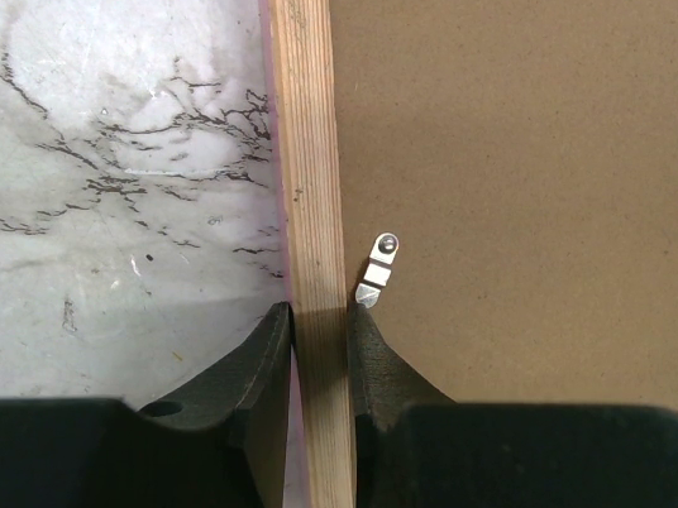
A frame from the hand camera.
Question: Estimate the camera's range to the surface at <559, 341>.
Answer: 176mm.

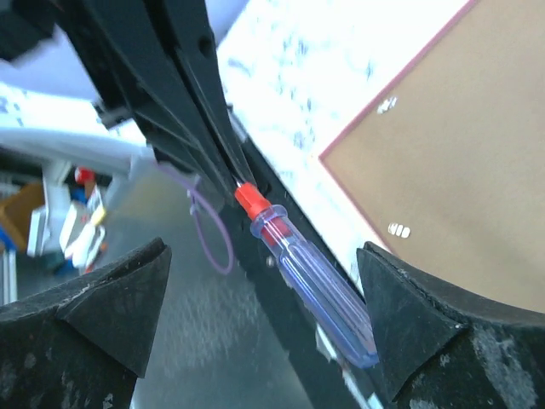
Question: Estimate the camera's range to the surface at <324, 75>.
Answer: 465mm.

